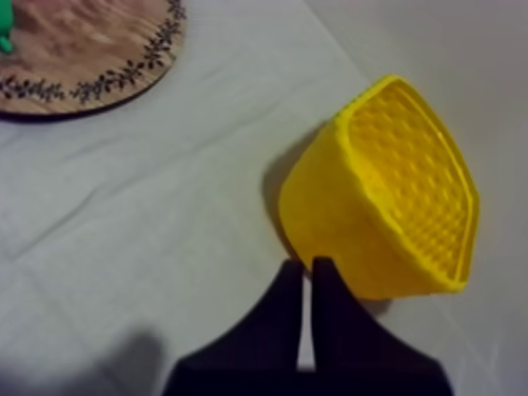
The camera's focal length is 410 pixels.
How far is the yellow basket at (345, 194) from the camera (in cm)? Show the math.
True size ≈ 15.6 cm
Opposite edges: (324, 128), (446, 290)
Size in pixels = √((446 - 324)² + (290 - 128)²) = 203 px
Depth = focal length · true size / size in pixels = 410 · 15.6 / 203 = 31.5 cm
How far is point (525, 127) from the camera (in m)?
0.555
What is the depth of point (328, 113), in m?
0.488
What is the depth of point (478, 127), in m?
0.585
